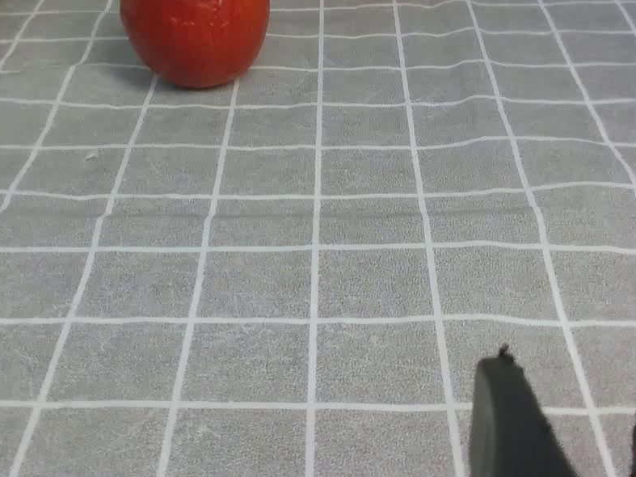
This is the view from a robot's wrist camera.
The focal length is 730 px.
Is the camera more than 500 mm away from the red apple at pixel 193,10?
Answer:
no
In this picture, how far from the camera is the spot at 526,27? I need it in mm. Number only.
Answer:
463
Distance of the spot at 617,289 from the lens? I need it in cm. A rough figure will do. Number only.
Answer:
30
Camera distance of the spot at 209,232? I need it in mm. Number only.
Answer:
327
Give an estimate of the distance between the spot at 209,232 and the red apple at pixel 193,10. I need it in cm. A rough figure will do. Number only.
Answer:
13
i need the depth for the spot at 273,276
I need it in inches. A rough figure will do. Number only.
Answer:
12
